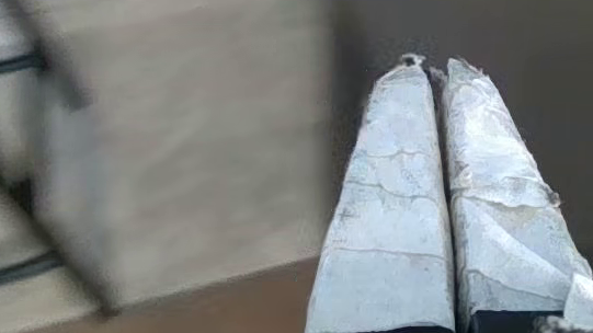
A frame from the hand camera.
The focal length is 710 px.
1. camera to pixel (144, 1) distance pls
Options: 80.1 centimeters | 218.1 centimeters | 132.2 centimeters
132.2 centimeters
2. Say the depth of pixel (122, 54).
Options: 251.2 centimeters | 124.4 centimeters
124.4 centimeters
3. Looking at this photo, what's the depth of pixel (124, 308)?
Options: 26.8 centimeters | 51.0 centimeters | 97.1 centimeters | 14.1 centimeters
97.1 centimeters
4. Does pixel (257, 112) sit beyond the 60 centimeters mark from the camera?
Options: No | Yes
Yes
